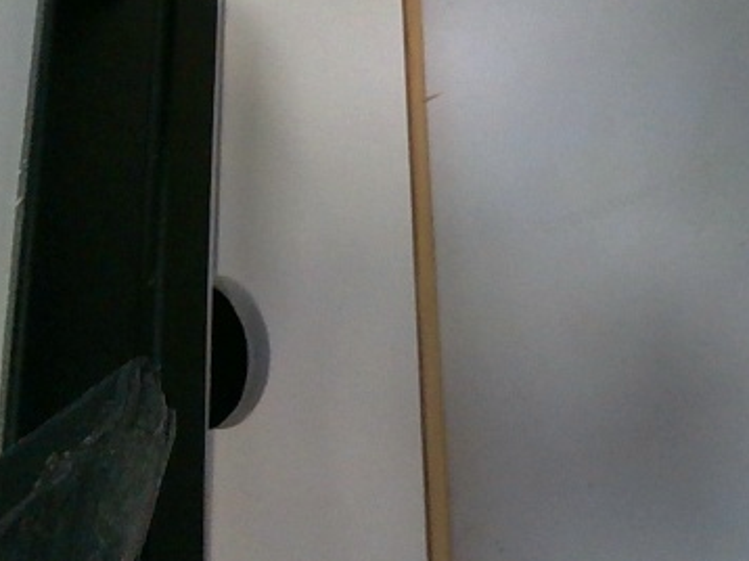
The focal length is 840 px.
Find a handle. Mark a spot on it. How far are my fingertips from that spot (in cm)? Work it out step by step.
Where the fingertips would meet: at (493, 411), depth ≈ 10.2 cm
Handle: at (116, 245), depth ≈ 17.8 cm
Forward = object depth - fingertip depth = 17.8 - 10.2 = 7.6 cm
Right of the fingertips ≈ -7.4 cm
Down from the fingertips ≈ -1.9 cm
Total distance = sqrt(forward^2 + right^2 + down^2) = sqrt(7.6^2 + (-7.4)^2 + (-1.9)^2) = 10.8 cm
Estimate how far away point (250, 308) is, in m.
0.252
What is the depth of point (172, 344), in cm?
17.0
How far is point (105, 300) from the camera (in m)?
0.176
